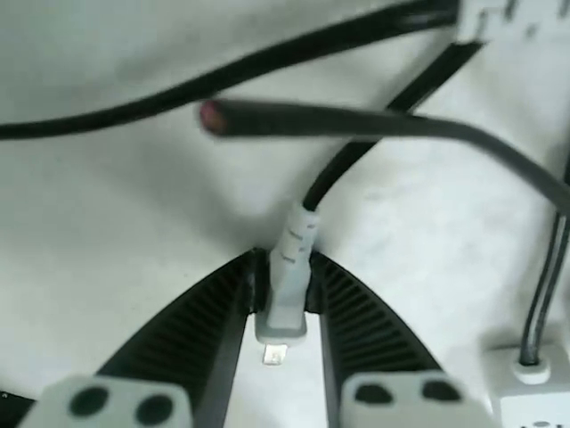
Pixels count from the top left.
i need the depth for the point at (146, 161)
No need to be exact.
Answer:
around 102 mm
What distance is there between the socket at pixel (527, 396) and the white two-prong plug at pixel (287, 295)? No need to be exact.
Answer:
around 94 mm
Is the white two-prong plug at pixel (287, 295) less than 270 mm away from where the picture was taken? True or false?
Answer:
true
